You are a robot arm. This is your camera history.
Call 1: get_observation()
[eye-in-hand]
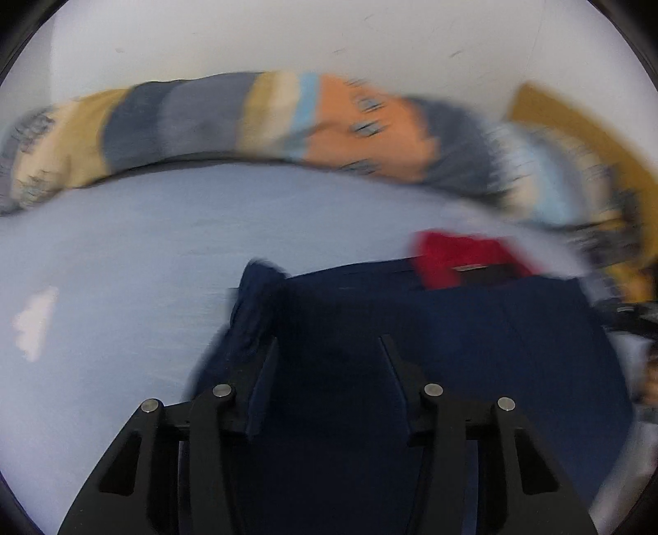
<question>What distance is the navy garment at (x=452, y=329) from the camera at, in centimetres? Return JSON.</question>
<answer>{"answer_cm": 15.9}</answer>
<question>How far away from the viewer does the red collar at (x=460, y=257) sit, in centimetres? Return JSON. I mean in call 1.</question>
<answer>{"answer_cm": 22.7}</answer>
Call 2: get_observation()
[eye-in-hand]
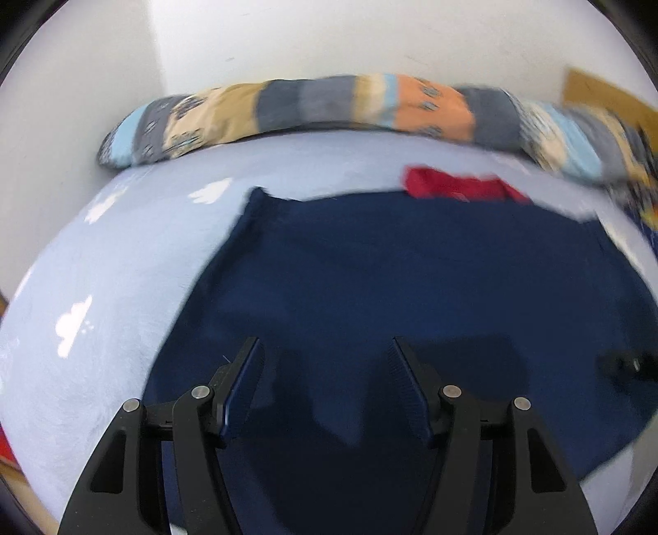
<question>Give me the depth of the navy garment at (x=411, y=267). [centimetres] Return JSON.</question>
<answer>{"answer_cm": 17.8}</answer>
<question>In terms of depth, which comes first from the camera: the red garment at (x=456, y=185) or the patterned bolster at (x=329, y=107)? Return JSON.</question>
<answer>{"answer": "red garment"}</answer>
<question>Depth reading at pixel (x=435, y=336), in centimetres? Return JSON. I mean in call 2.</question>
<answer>{"answer_cm": 14.3}</answer>
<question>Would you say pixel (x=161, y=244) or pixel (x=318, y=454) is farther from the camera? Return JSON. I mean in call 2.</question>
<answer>{"answer": "pixel (x=161, y=244)"}</answer>
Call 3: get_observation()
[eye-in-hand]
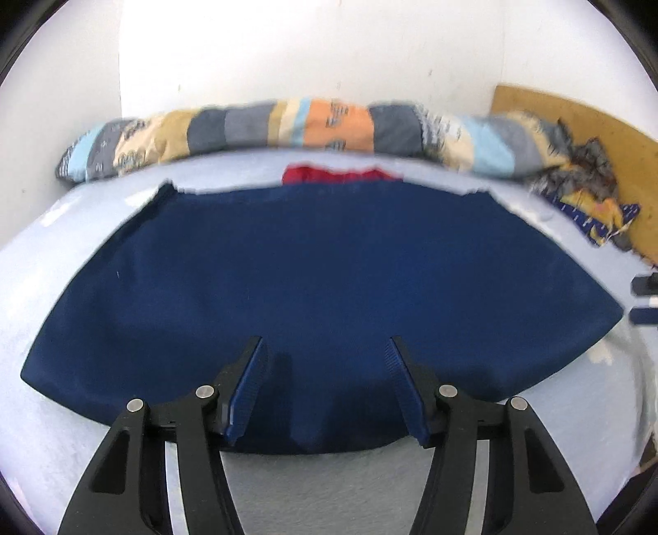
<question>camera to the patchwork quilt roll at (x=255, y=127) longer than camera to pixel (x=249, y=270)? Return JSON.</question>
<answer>{"answer": true}</answer>
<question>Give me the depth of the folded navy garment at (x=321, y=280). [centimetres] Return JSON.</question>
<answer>{"answer_cm": 18.5}</answer>
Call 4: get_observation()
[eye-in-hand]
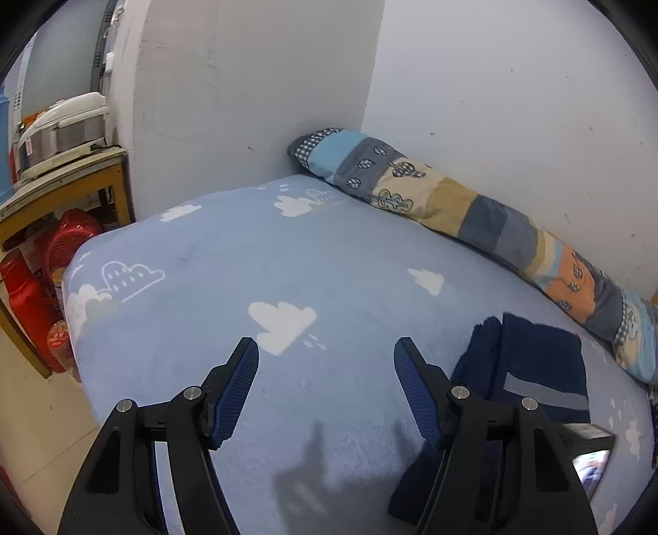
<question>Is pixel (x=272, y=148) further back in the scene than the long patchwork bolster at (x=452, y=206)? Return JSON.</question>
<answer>{"answer": true}</answer>
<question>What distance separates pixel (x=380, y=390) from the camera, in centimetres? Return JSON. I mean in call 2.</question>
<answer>{"answer_cm": 12.4}</answer>
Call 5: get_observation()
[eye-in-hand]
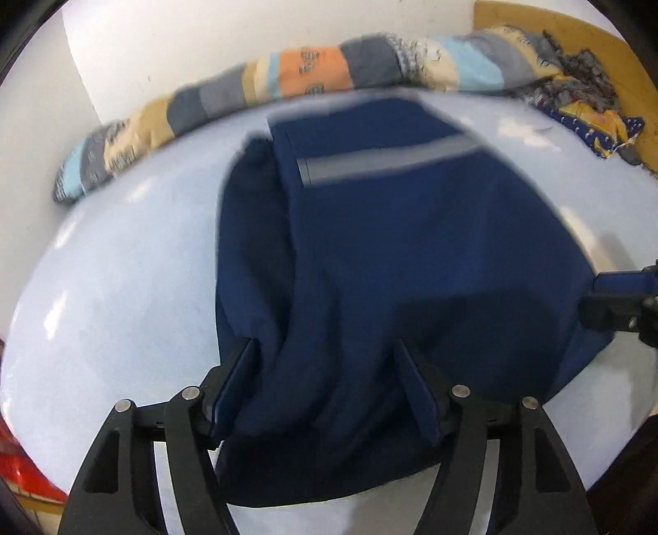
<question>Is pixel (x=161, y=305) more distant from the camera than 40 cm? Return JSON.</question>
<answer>{"answer": false}</answer>
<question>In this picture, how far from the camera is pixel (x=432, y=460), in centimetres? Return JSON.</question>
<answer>{"answer_cm": 8.3}</answer>
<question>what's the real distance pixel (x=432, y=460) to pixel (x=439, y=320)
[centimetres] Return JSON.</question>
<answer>{"answer_cm": 6.8}</answer>
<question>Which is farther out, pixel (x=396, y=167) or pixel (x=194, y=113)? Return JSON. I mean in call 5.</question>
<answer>{"answer": "pixel (x=194, y=113)"}</answer>
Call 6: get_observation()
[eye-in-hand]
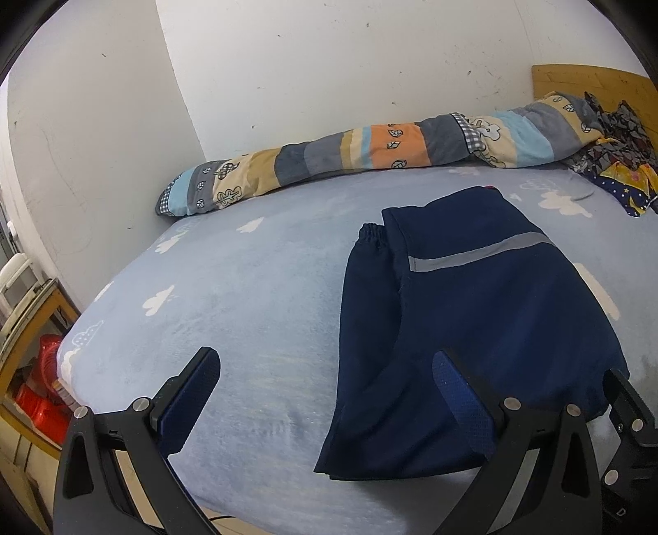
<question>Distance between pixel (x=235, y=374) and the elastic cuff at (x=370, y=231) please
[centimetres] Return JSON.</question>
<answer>{"answer_cm": 24.0}</answer>
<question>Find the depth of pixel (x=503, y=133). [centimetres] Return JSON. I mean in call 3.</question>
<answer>{"answer_cm": 51.3}</answer>
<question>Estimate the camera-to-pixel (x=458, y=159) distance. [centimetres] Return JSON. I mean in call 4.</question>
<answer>{"answer_cm": 92.3}</answer>
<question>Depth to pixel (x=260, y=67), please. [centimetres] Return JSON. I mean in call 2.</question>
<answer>{"answer_cm": 73.8}</answer>
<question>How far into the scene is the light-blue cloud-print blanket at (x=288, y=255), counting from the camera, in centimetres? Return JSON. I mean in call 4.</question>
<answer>{"answer_cm": 47.5}</answer>
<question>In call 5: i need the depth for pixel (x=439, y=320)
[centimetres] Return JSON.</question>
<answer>{"answer_cm": 11.4}</answer>
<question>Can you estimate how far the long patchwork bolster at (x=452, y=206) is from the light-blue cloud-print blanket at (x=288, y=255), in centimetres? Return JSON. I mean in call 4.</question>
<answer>{"answer_cm": 44.8}</answer>
